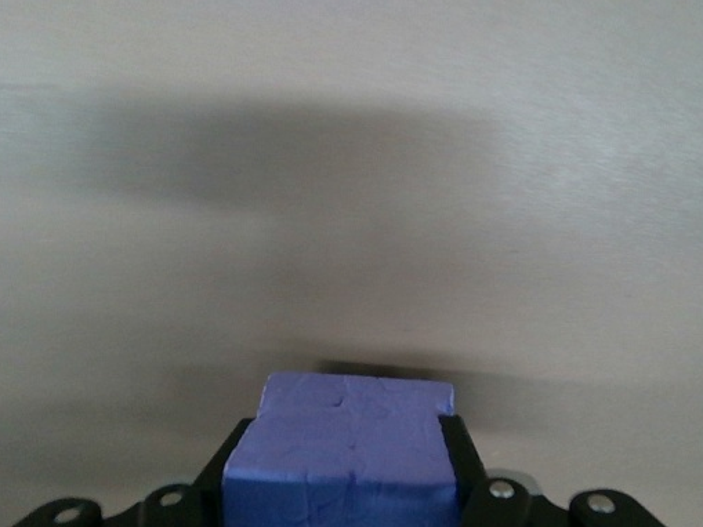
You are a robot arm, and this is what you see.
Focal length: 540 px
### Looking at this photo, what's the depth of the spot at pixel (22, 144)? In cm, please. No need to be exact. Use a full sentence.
Looking through the camera, the spot at pixel (22, 144) is about 19 cm away.

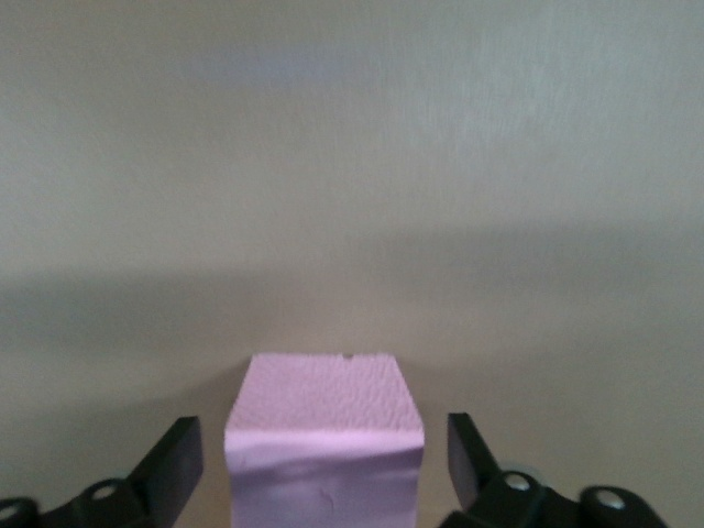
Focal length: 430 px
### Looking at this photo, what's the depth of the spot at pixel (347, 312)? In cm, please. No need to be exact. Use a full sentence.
Looking through the camera, the spot at pixel (347, 312) is about 18 cm away.

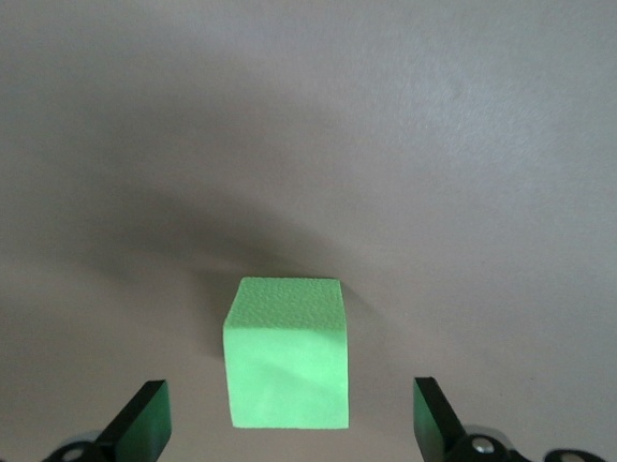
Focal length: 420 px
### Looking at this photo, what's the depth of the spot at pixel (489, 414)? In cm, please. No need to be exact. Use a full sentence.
Looking through the camera, the spot at pixel (489, 414) is about 27 cm away.

